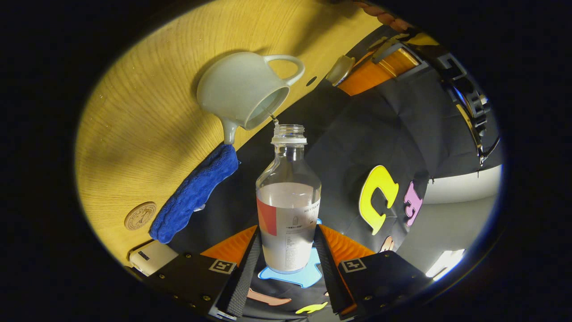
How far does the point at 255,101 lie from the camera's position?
88 mm

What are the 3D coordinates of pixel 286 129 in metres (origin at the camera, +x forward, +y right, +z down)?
(0.112, 0.000, -0.032)

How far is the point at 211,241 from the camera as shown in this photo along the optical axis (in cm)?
35.5

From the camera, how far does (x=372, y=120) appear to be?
1.636 feet

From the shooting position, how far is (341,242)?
0.316 feet

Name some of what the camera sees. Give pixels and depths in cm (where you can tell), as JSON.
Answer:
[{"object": "water bottle", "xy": [288, 210]}, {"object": "bench", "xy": [148, 112]}, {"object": "round coaster", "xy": [140, 215]}, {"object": "teapot lid", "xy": [340, 70]}, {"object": "blue cloth", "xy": [194, 192]}, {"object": "open teapot", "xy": [239, 91], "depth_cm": 8.7}]

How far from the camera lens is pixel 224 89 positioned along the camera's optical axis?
0.086m

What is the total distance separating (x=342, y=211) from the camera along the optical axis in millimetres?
493

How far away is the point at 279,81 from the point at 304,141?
60 mm

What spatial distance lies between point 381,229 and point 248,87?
86.2 centimetres

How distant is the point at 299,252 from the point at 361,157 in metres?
0.566

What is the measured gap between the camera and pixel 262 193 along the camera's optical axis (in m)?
0.109

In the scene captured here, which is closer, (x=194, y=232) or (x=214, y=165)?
(x=214, y=165)

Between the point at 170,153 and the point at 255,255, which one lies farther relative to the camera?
the point at 170,153

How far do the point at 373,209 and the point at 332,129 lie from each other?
0.432 meters

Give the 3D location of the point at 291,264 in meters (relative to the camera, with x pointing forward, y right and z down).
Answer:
(0.115, 0.005, 0.119)

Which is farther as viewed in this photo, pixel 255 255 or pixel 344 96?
pixel 344 96

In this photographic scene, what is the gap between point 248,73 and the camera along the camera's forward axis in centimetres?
8.5
